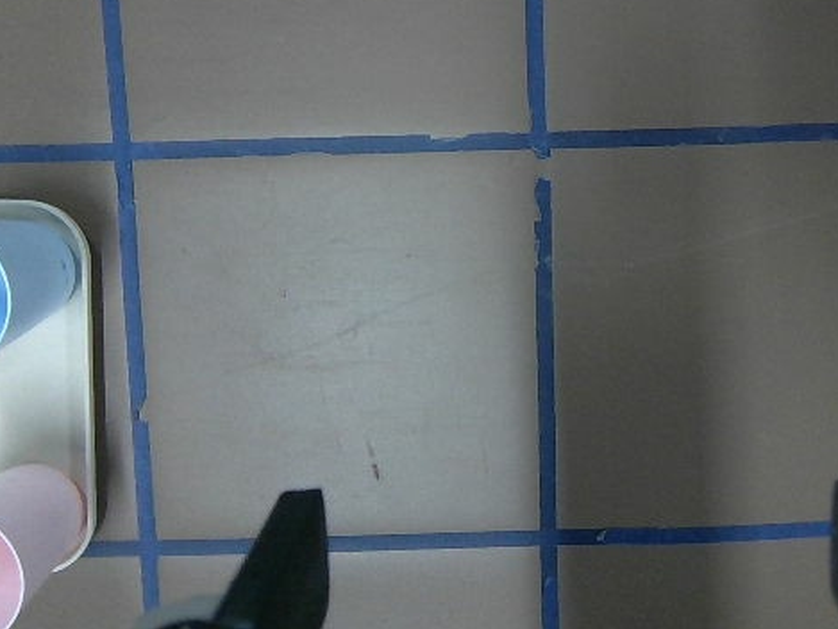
I need to know whether the cup at [2, 272] is less than 0.2 m from the hand's fingertips. True or false?
Answer:
False.
